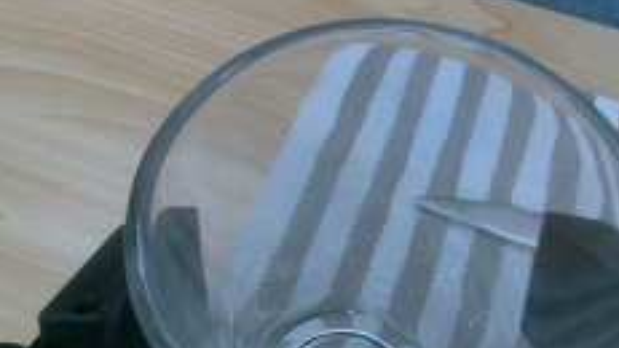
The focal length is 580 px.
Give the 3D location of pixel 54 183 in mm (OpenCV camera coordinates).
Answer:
(-99, 4, 226)

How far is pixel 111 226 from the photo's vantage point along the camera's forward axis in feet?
0.710

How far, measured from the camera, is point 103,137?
0.238 m

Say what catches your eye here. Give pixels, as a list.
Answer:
- glass [397,255]

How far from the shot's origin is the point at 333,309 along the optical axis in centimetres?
16.8

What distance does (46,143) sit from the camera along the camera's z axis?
235 millimetres

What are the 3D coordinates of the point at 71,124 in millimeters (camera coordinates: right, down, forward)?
(-98, -20, 241)

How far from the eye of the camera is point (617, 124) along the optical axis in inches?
9.86

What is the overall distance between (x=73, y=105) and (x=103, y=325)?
19.7 centimetres

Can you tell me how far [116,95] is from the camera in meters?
0.250

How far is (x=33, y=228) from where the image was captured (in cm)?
21.5

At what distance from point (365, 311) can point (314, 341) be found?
18 millimetres

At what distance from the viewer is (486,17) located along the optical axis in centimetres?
28.2

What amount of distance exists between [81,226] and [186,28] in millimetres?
106
